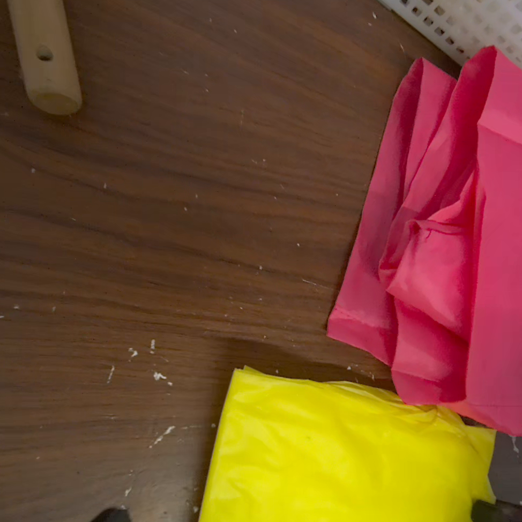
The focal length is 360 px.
- Which way is the cloth seen at 486,294 from the fingertips, left or right, and how far (m)? Roughly is fine. Digits only. Count right as positive.
= 0.12
- Report the distance the cloth seen at 486,294 lies ahead of the fingertips along the gripper's heading. [m] Roughly is fine. Digits only.
= 0.16
